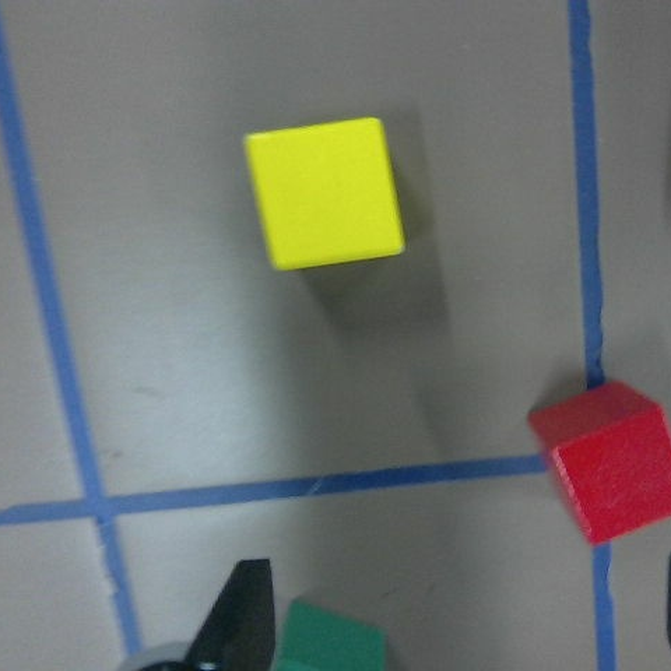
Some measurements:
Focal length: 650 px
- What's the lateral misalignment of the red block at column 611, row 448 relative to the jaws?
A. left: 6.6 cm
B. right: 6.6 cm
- B.
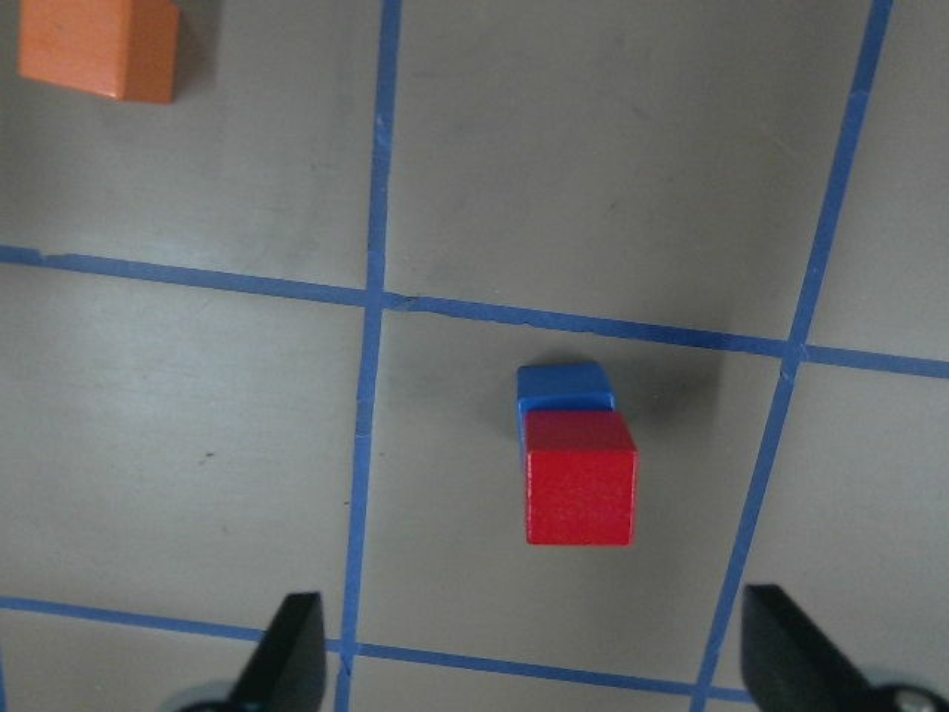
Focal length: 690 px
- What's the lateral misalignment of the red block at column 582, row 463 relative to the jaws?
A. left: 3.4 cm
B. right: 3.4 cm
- B.
